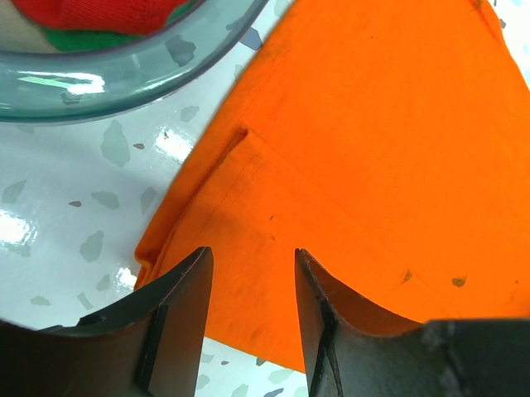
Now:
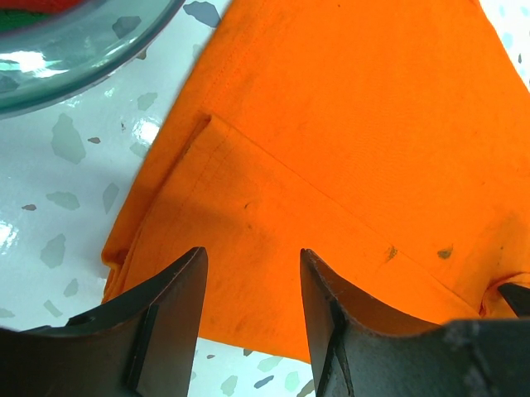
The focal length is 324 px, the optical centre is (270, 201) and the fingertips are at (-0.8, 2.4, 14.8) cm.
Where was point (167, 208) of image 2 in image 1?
[199, 213]
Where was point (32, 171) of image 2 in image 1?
[82, 171]
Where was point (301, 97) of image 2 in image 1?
[331, 118]
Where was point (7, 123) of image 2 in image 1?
[67, 127]
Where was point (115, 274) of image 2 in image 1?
[147, 272]
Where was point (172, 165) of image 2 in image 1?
[207, 173]
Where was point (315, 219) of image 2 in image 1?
[336, 236]
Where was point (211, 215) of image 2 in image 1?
[239, 224]
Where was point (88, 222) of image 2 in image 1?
[125, 221]
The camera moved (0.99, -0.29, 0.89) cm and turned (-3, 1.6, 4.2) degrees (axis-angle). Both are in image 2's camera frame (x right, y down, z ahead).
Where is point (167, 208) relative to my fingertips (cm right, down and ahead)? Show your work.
Match in image 1: (199, 213)
Lens distortion: small
Corrected for the turn = (199, 213) rotated by (3, -1.6, -4.2) degrees = (190, 202)
Parallax in x = 190 - 167 = 23 px
Pixels from centre = 190 - 270 = -80 px
Depth = (focal length * move right - pixels from centre * move ahead) / parallax = (324 * 0.99 - (-80) * 0.89) / 23 = (320.76 - (-71.2)) / 23 = 391.96 / 23 = 17.0 cm
Right of the camera = (x - centre x) * depth / focal length = (167 - 270) * 17.0 / 324 = -5.4 cm
Down from the camera = (y - centre y) * depth / focal length = (208 - 201) * 17.0 / 324 = 0.4 cm
Offset = (right, down, depth) - fingertips = (-5.4, 0.4, 17.0) - (-0.8, 2.4, 14.8) = (-4.6, -2.0, 2.2) cm
Between the fingers? no
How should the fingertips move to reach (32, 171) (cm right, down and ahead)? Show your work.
Match in image 1: (82, 171)
Lens distortion: small
Corrected for the turn = (82, 171) rotated by (3, -1.6, -4.2) degrees = (66, 168)
Parallax in x = 66 - 32 = 34 px
Pixels from centre = 66 - 270 = -204 px
Depth = (focal length * move right - pixels from centre * move ahead) / parallax = (324 * 0.99 - (-204) * 0.89) / 34 = (320.76 - (-181.56)) / 34 = 502.32 / 34 = 14.8 cm
Right of the camera = (x - centre x) * depth / focal length = (32 - 270) * 14.8 / 324 = -10.9 cm
Down from the camera = (y - centre y) * depth / focal length = (171 - 201) * 14.8 / 324 = -1.4 cm
Offset = (right, down, depth) - fingertips = (-10.9, -1.4, 14.8) - (-0.8, 2.4, 14.8) = (-10.1, -3.8, 0.0) cm
Between the fingers? no
